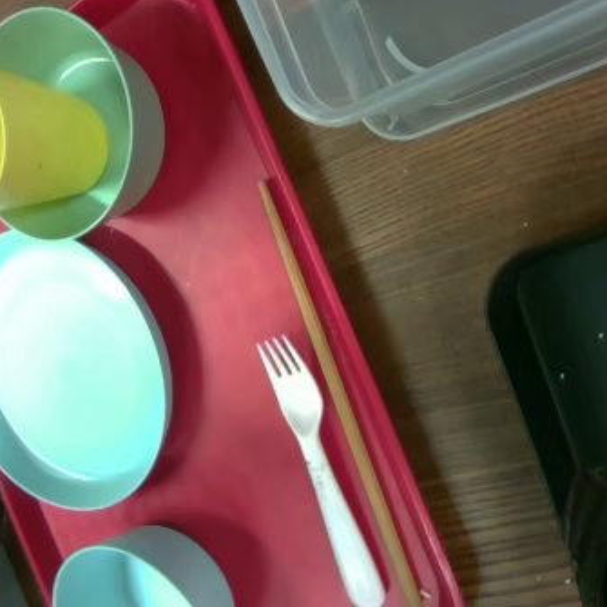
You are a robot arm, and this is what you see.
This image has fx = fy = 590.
Turning the camera which way, right or left, would fail to move the yellow cup toward the centre of the frame?

right

To put the yellow cup dead centre, is aiming the camera a bit more to the left the correct fix?

yes

